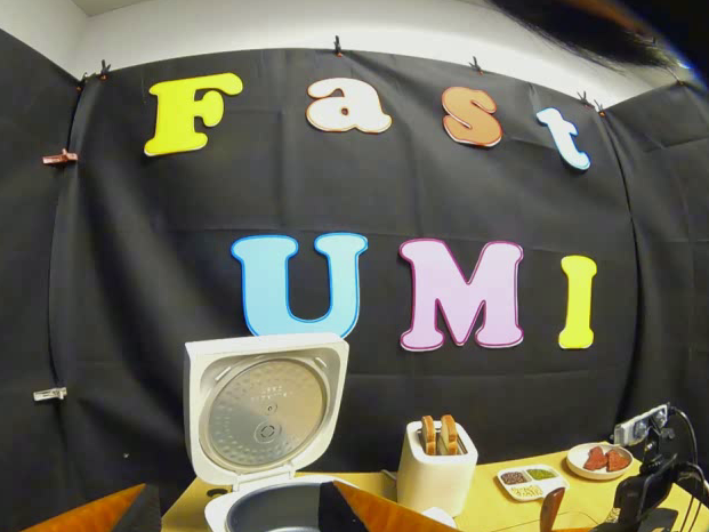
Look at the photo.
The camera sees the spot at pixel (104, 110) at a depth of 874 millimetres.
From the lens, the spot at pixel (48, 443) is about 561 millimetres away.
The range from the camera to the spot at pixel (134, 114) is 890 millimetres.
The camera depth at the spot at pixel (362, 164) is 956 millimetres.
distance from the spot at pixel (134, 114) to the spot at pixel (104, 110) is roughly 122 millimetres
How much farther the spot at pixel (145, 457) is than the spot at pixel (5, 470) from the camera: 332 millimetres.
